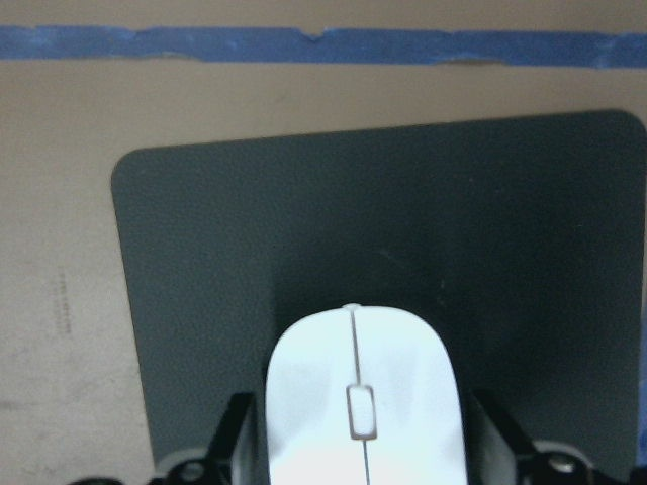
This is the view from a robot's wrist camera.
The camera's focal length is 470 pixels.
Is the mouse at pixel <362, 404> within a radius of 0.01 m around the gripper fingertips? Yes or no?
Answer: no
